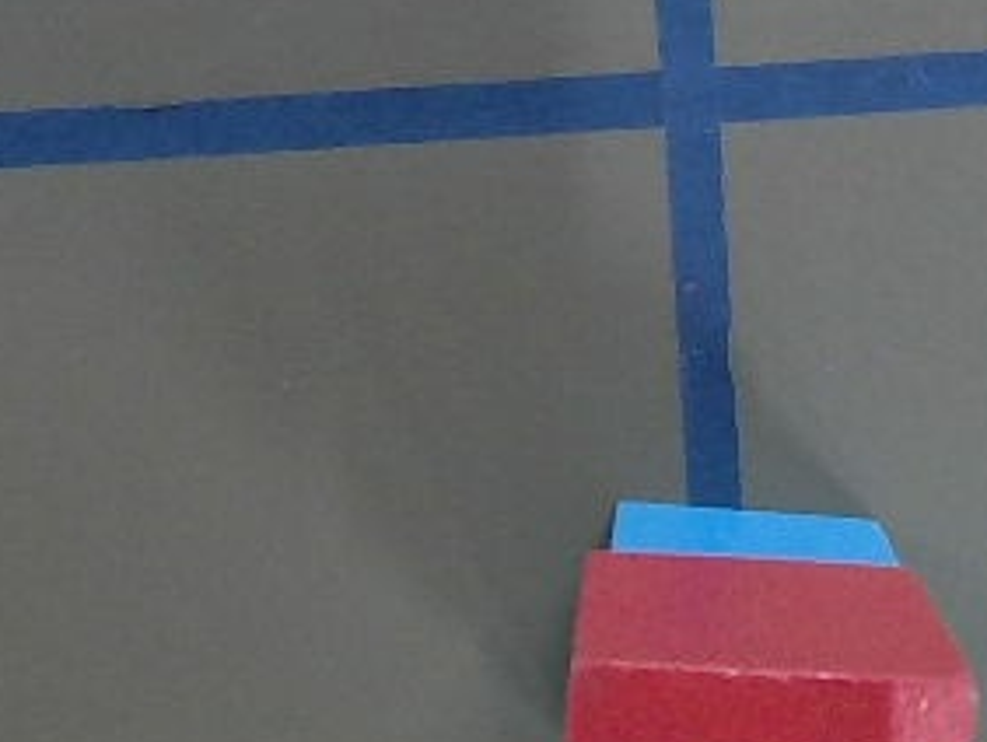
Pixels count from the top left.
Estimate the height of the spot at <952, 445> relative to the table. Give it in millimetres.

0mm.

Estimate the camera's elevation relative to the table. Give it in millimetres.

288mm.

